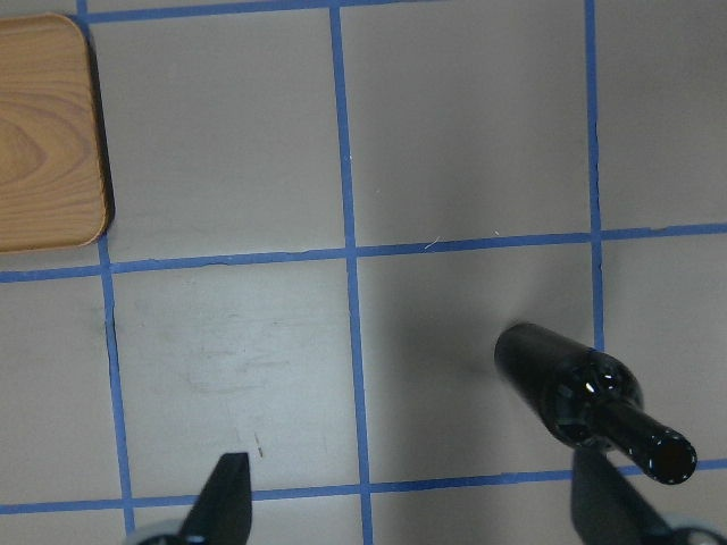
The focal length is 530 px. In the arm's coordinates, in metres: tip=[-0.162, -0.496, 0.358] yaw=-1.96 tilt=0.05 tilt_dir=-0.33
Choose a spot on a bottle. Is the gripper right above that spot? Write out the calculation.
Bottle: at (584, 394)
Going straight down, the gripper lands at: (380, 312)
Error right in the picture ≈ 0.132 m
Error up in the picture ≈ -0.034 m
Picture right, in the arm's axes = (cos(yaw), sin(yaw)) = (cos(-1.96), sin(-1.96)) = (-0.379, -0.925)
Picture up, in the arm's axes = (-sin(yaw), cos(yaw)) = (0.925, -0.379)
Move = error right × picture right + error up × picture up = 0.132 × (-0.379, -0.925) + (-0.034) × (0.925, -0.379) = (-0.081, -0.109) m
Target = tip + move = (-0.162, -0.496) + (-0.081, -0.109) = (-0.243, -0.605) m
Distance to move = √((-0.081)² + (-0.109)²) = 0.136 m
Lined up (within 0.02 m)? 0.136 ≥ 0.02, so no
